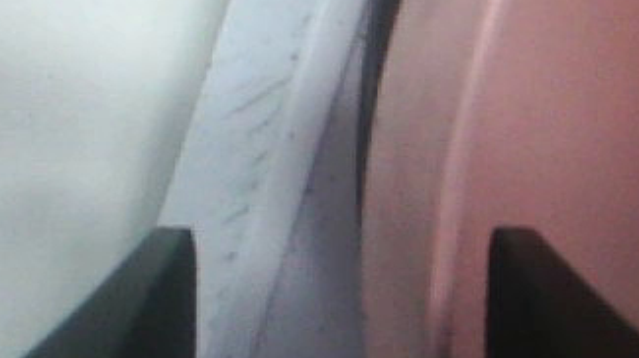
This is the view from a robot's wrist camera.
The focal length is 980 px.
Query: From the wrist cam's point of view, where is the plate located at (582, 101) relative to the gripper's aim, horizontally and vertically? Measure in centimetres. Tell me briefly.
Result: Move the gripper 4.1 cm right and 0.3 cm up.
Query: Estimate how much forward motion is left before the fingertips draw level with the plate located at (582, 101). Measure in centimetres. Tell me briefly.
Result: Close to 5.0 cm.
